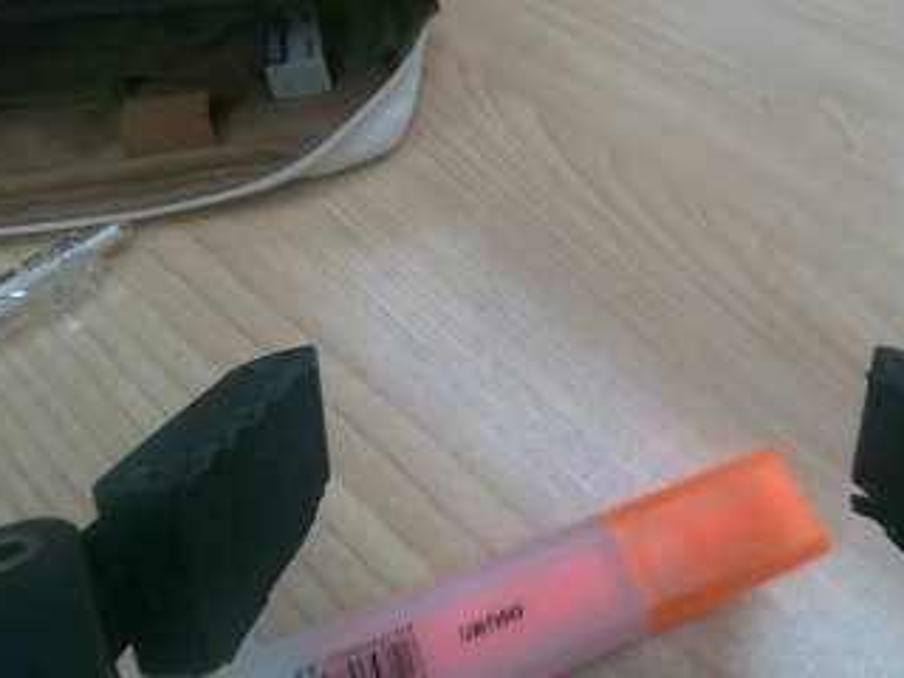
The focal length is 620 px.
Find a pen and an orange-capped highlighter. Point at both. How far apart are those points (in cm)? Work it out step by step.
Pen: pixel (55, 278), depth ≈ 16.7 cm
Orange-capped highlighter: pixel (617, 577), depth ≈ 11.8 cm
Gap in the image plane ≈ 16.0 cm
Depth gap = 16.7 − 11.8 = 4.9 cm
Total distance = √(gap in the image plane² + depth gap²) = √(16.0² + 4.9²) = 16.7 cm
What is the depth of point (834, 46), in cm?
21.3
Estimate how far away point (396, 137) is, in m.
0.19
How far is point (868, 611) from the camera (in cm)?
12.8
